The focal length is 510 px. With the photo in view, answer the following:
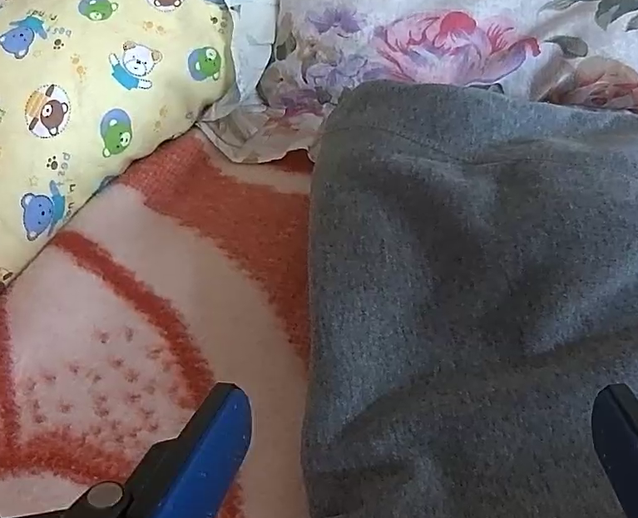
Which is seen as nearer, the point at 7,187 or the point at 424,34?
the point at 7,187

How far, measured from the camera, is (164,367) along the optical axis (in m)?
0.265

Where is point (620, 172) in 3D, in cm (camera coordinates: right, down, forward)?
(13.8, -4.1, 20.6)

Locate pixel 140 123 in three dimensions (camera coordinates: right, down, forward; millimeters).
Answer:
(-119, -85, 311)

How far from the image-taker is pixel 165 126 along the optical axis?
32.8 cm

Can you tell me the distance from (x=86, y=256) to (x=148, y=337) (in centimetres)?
7.1

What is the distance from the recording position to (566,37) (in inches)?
11.58

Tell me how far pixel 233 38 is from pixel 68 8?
122 mm

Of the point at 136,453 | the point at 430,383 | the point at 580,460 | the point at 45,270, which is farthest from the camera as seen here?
the point at 45,270

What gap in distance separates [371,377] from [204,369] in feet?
0.342

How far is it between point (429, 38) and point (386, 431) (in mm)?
258

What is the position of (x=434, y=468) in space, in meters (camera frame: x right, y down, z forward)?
(0.038, 0.074, 0.167)

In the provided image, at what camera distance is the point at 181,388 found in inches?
10.09

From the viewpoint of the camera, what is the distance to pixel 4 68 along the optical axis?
10.28 inches

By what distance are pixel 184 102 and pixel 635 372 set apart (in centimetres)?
30.8

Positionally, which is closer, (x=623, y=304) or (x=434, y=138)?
(x=623, y=304)

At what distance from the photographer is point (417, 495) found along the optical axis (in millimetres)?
162

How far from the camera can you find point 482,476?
16.2 cm

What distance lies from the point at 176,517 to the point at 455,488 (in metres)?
0.115

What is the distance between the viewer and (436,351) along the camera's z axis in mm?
199

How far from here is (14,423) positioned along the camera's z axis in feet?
0.823

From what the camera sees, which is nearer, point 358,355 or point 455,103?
point 358,355

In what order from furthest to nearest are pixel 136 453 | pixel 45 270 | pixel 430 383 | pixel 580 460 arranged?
pixel 45 270
pixel 136 453
pixel 430 383
pixel 580 460
